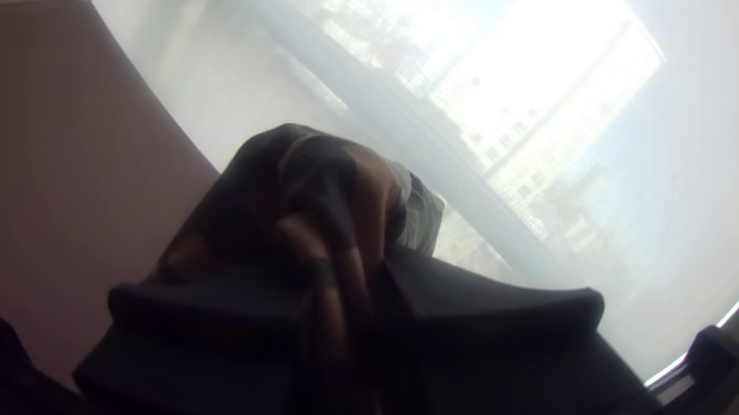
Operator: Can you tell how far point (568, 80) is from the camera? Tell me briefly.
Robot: Depth: 36.7 cm.
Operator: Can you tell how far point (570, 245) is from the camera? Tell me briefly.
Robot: Depth: 45.4 cm.
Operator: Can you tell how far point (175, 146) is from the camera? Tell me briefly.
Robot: Depth: 38.0 cm.
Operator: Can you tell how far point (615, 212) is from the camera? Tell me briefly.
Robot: Depth: 41.1 cm.
